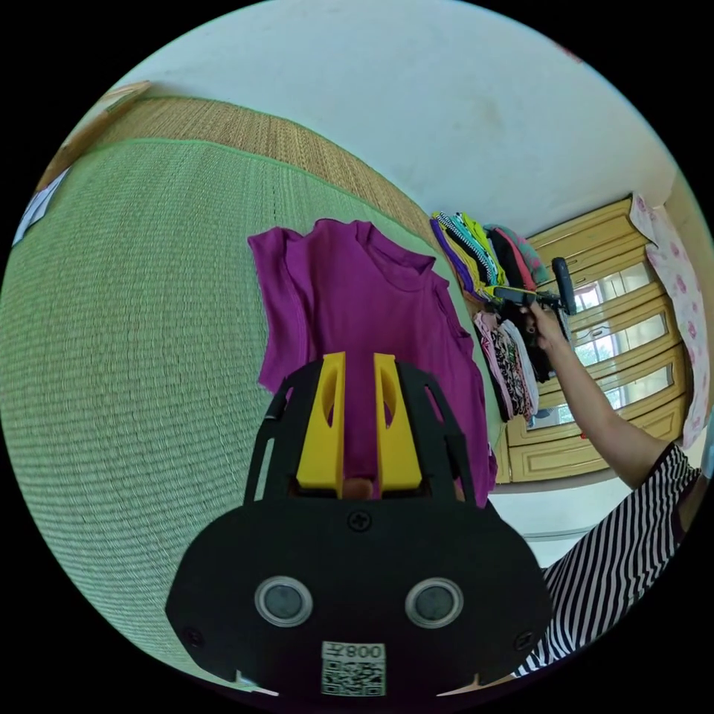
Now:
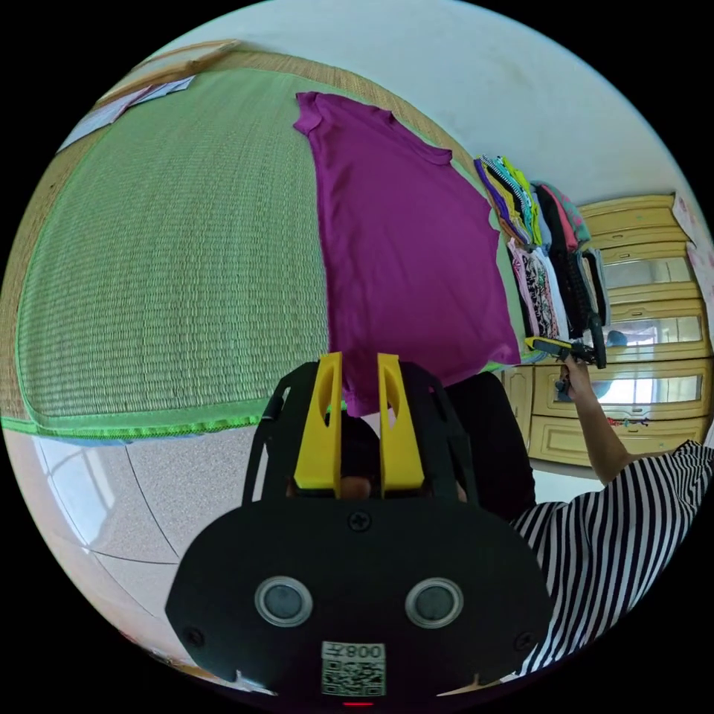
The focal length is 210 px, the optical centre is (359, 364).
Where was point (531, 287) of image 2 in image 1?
[501, 364]
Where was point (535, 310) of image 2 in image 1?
[507, 387]
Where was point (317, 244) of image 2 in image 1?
hidden
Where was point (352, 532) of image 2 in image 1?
on the gripper
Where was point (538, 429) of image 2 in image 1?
[517, 458]
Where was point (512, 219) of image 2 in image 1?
[477, 290]
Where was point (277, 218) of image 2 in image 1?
hidden
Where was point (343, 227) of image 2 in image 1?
hidden
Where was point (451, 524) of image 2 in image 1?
on the gripper
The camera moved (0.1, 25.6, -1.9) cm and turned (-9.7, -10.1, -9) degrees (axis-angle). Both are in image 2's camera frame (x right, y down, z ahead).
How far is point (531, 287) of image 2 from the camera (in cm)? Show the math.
Same point in image 1: (501, 364)
Lens distortion: too large to triangulate
Depth ≈ 55.8 cm
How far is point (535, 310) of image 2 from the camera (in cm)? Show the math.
Same point in image 1: (507, 387)
Lens distortion: too large to triangulate
Depth ≈ 56.4 cm
